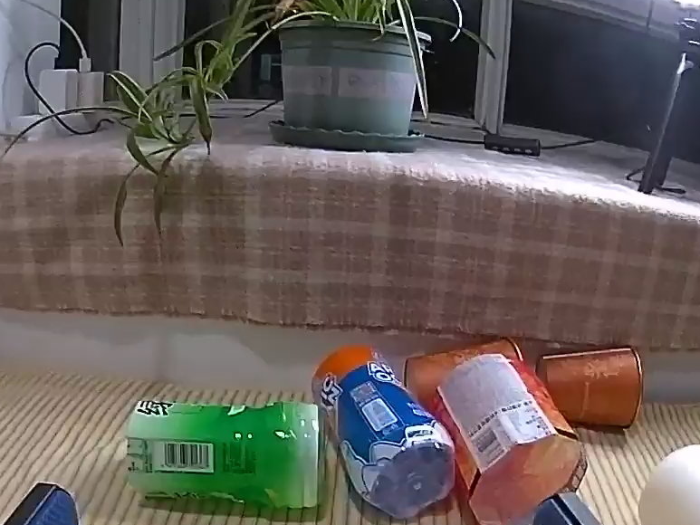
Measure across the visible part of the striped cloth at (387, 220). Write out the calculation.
Actual size ≈ 13.9 cm
Opposite edges: (380, 330), (392, 155)
Apparent size = sqrt((392 - 380)^2 + (330 - 155)^2) = 175 px
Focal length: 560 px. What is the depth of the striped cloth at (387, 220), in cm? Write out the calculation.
Distance = focal length * actual size / apparent size = 560 * 13.9 / 175 = 44.5 cm
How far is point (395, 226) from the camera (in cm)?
40.9
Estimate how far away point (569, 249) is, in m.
0.406
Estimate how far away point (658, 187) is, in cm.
46.7
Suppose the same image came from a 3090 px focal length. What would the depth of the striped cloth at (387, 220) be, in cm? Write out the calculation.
Distance = focal length * actual size / apparent size = 3090 * 13.9 / 175 = 245.4 cm
